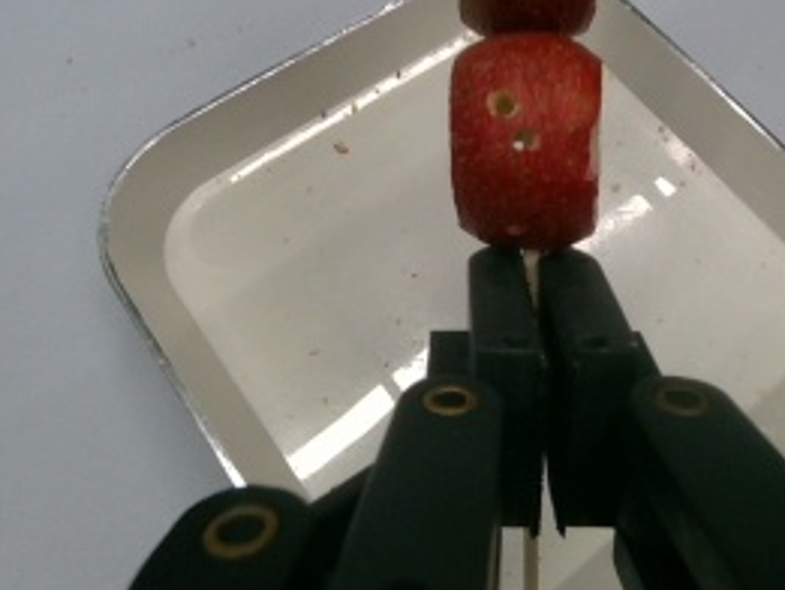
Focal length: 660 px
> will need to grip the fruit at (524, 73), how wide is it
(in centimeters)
About 2.0 cm.
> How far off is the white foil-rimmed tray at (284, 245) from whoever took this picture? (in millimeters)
That's 165 mm.
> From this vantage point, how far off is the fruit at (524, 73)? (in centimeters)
Estimated at 8.6 cm.
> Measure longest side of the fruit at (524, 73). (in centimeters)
It comes to about 2.9 cm.
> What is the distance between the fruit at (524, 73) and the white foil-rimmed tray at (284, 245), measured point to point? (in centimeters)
About 9.8 cm apart.
